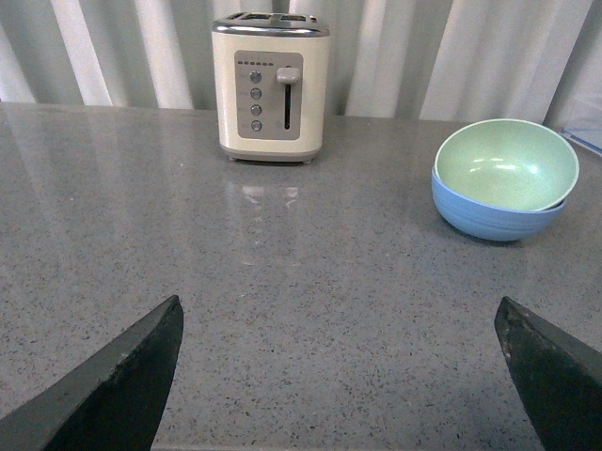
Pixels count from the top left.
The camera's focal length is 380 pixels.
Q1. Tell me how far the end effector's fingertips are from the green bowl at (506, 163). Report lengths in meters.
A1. Estimated at 0.420 meters.

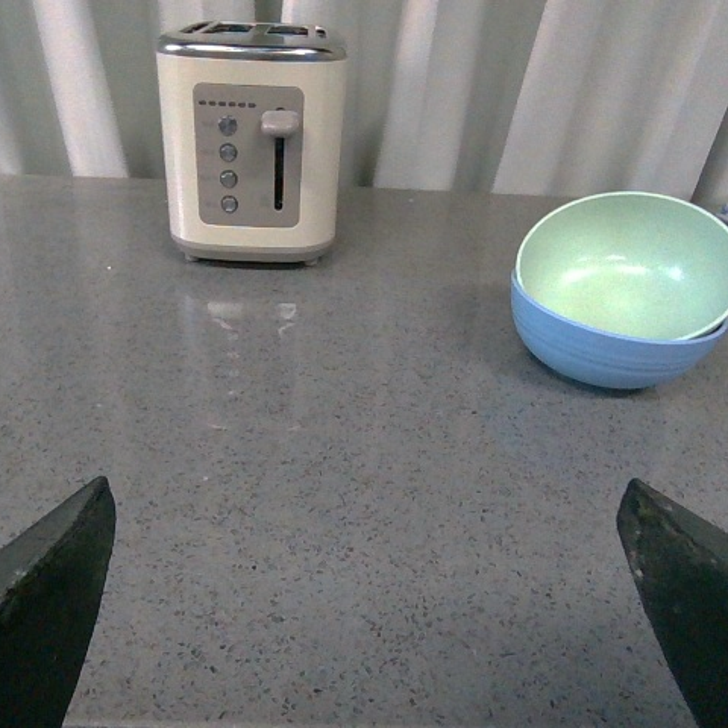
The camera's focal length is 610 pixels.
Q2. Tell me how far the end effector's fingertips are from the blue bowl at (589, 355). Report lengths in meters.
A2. Estimated at 0.313 meters.

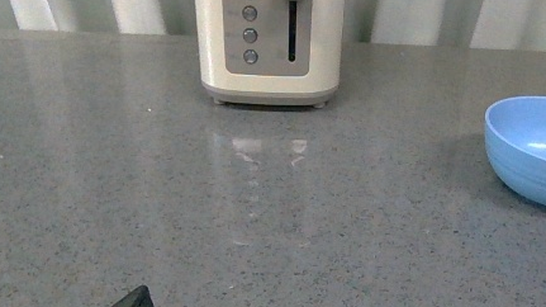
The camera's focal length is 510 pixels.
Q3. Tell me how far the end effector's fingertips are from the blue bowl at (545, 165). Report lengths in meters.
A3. Estimated at 0.303 meters.

